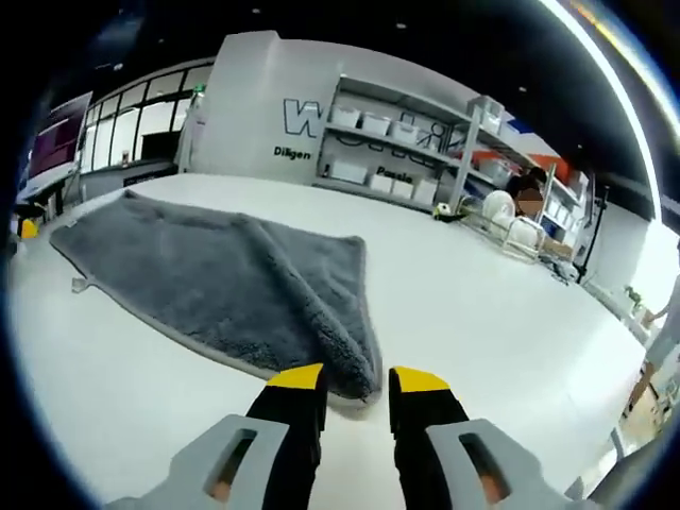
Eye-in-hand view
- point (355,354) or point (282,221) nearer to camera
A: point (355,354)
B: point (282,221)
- A
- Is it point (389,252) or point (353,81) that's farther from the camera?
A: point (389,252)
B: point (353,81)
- B
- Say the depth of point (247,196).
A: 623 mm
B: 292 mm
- A
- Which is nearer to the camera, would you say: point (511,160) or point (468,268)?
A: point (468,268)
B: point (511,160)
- A
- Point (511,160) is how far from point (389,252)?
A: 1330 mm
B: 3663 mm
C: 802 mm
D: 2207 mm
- B
